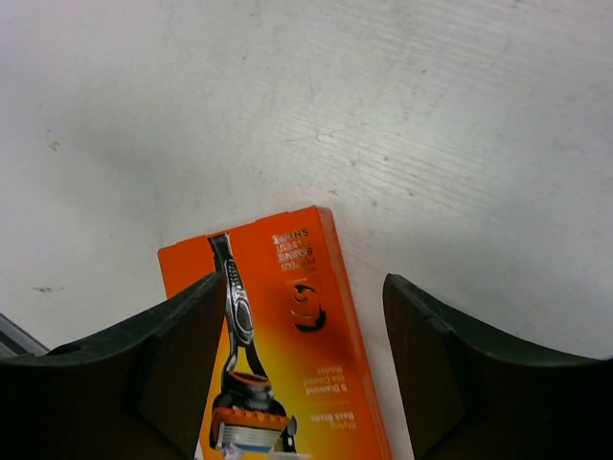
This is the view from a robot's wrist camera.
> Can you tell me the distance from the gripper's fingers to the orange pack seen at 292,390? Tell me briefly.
3.1 in in a straight line.
